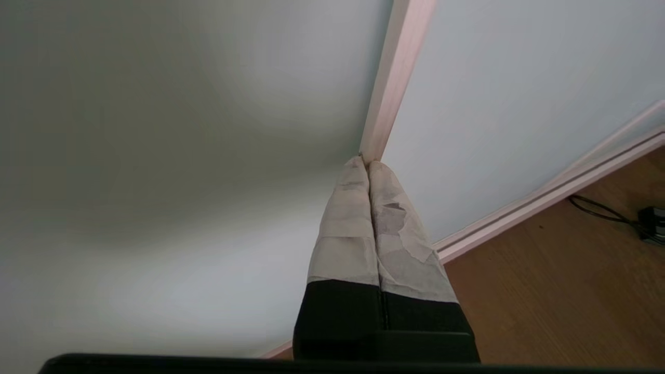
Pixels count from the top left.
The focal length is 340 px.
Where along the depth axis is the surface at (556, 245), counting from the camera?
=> ~101.0 centimetres
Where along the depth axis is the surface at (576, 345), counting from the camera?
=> ~89.0 centimetres
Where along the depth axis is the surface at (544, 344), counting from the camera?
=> ~90.9 centimetres
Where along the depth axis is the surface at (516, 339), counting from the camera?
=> ~91.3 centimetres
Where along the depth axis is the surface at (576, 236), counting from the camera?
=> ~100.6 centimetres
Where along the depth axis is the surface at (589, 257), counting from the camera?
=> ~98.7 centimetres
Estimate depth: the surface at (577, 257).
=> ~99.0 centimetres
